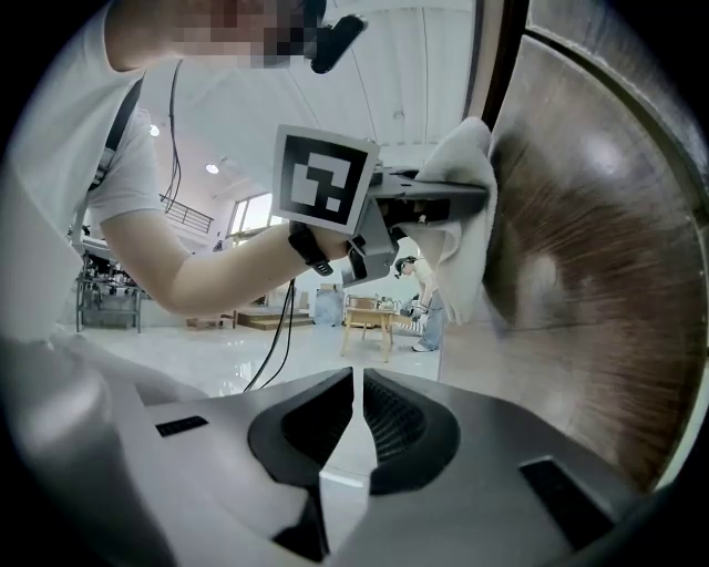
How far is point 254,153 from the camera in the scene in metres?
2.408

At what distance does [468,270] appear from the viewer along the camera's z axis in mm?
151

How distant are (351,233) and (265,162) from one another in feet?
12.937

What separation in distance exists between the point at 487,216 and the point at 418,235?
72 millimetres

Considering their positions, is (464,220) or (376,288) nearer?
(464,220)

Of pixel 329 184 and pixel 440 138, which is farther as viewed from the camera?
pixel 440 138

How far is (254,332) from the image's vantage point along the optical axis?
2.373 m

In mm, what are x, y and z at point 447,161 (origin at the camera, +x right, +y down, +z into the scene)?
(84, -114, 122)

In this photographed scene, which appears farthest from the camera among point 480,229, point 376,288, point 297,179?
point 376,288

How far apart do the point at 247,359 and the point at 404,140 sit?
3.615 metres

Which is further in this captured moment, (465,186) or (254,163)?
(254,163)

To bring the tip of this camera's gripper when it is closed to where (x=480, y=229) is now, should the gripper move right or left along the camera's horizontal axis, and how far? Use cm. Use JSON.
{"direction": "right", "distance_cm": 12.8}

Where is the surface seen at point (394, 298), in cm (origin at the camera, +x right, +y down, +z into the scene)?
(108.1, 38.3, 451.9)

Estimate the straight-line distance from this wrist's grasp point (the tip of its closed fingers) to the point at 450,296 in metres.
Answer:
0.133

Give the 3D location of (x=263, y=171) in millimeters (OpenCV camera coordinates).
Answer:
(-1983, -2437, 2910)

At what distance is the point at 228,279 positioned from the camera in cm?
17.9

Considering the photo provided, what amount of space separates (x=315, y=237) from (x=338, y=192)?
6.4 centimetres

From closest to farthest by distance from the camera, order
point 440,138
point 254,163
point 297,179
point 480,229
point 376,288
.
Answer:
point 297,179
point 480,229
point 440,138
point 254,163
point 376,288

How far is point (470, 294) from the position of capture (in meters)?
0.155

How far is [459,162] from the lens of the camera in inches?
4.66

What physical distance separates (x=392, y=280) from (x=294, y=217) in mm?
4597

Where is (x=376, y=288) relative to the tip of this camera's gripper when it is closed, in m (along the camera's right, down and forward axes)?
(0.580, 0.057, 4.544)

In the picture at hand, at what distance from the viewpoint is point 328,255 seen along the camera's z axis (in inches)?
6.82

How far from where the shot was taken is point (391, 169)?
15.4cm

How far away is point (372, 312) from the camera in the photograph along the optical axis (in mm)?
1673

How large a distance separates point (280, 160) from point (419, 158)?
339.4 cm
